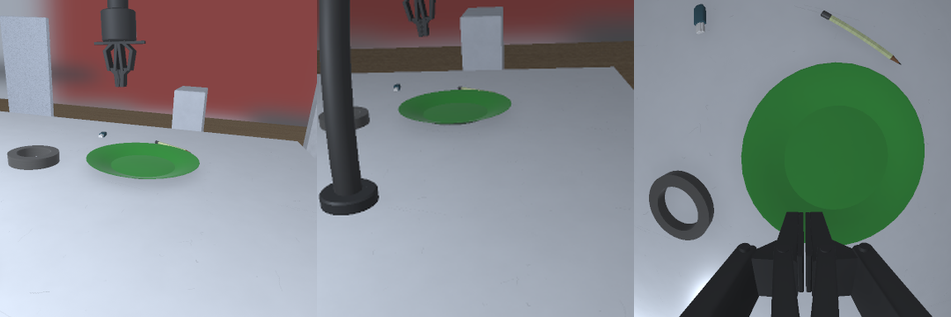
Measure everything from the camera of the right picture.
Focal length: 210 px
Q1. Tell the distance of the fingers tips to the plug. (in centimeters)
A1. It measures 30.6 centimetres.

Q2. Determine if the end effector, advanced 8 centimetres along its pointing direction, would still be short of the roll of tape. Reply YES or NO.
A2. YES

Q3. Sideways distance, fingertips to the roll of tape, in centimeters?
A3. About 15.6 centimetres left, I think.

